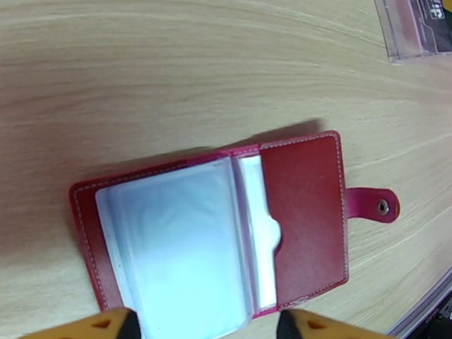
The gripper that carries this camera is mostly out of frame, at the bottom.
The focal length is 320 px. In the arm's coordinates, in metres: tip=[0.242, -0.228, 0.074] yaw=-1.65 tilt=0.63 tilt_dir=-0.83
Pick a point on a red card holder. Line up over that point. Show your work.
Red card holder: at (311, 205)
Going straight down, the gripper lands at: (152, 268)
Error right in the picture: about 0.097 m
Error up in the picture: about 0.023 m
Picture right, in the arm's axes = (cos(yaw), sin(yaw)) = (cos(-1.65), sin(-1.65)) = (-0.079, -0.997)
Picture up, in the arm's axes = (-sin(yaw), cos(yaw)) = (0.997, -0.079)
Move = error right * picture right + error up * picture up = 0.097 * (-0.079, -0.997) + 0.023 * (0.997, -0.079) = (0.015, -0.099) m
Goal = tip + move = (0.242, -0.228) + (0.015, -0.099) = (0.257, -0.327) m
Length of the move = sqrt(0.015^2 + (-0.099)^2) = 0.100 m
Lined up before moving (within 0.02 m)? 0.100 >= 0.02, so no
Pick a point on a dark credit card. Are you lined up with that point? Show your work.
Dark credit card: at (443, 32)
Going straight down, the gripper lands at: (152, 268)
Error right in the picture: about 0.244 m
Error up in the picture: about 0.166 m
Picture right, in the arm's axes = (cos(yaw), sin(yaw)) = (cos(-1.65), sin(-1.65)) = (-0.079, -0.997)
Picture up, in the arm's axes = (-sin(yaw), cos(yaw)) = (0.997, -0.079)
Move = error right * picture right + error up * picture up = 0.244 * (-0.079, -0.997) + 0.166 * (0.997, -0.079) = (0.146, -0.256) m
Goal = tip + move = (0.242, -0.228) + (0.146, -0.256) = (0.388, -0.484) m
Length of the move = sqrt(0.146^2 + (-0.256)^2) = 0.295 m
Lined up (within 0.02 m)? 0.295 >= 0.02, so no
